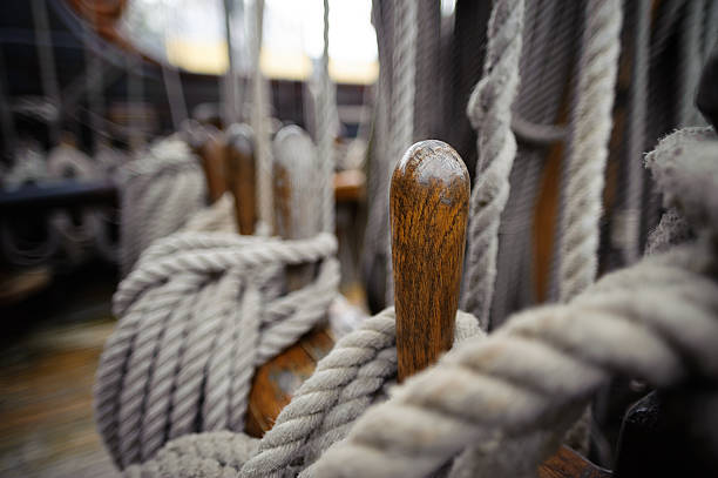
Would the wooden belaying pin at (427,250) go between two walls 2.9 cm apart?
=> No
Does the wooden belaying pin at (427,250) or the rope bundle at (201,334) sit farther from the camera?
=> The rope bundle
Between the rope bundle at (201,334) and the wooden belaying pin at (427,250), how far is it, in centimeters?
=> 28.7 cm
